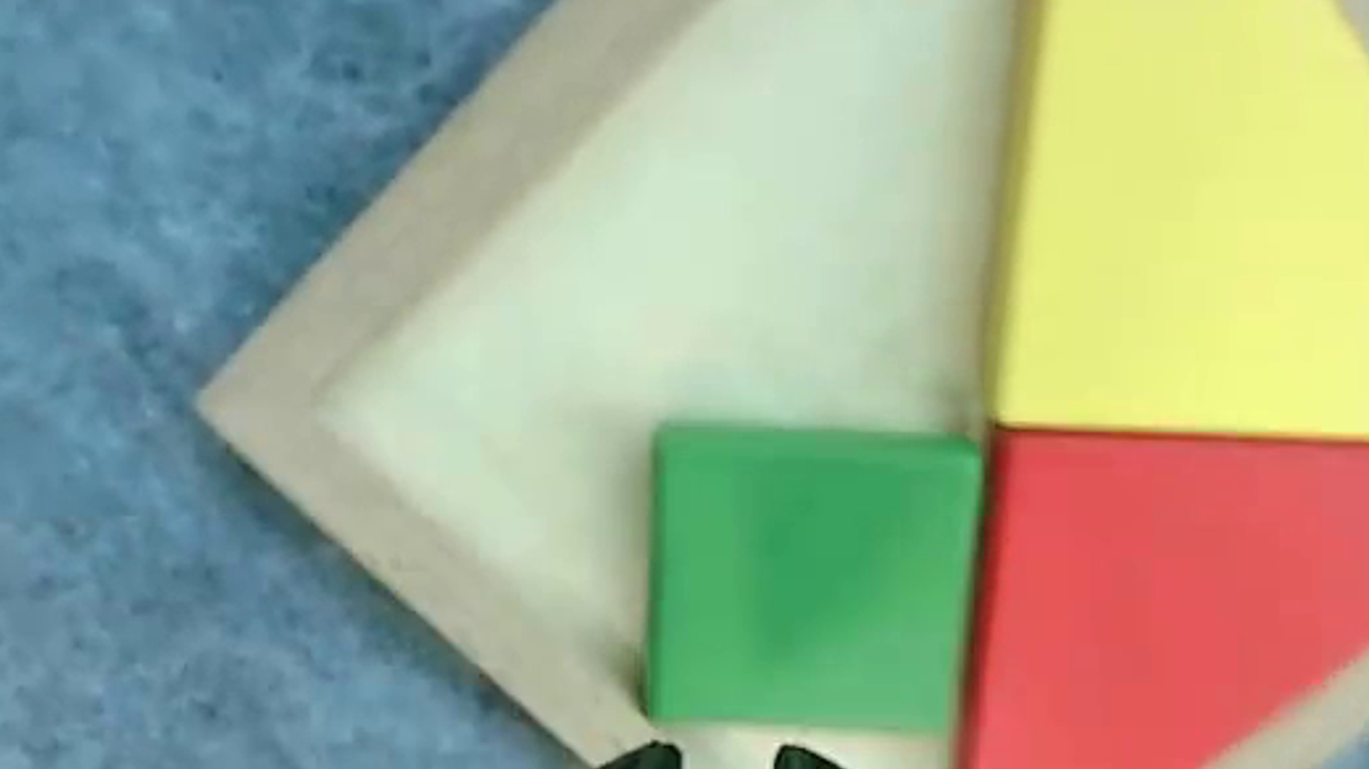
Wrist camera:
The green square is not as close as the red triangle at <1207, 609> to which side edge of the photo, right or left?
Right.

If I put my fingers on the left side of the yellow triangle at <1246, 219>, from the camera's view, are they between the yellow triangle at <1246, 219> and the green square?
Yes.

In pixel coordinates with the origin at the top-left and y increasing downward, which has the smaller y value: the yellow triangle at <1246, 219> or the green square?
The yellow triangle.

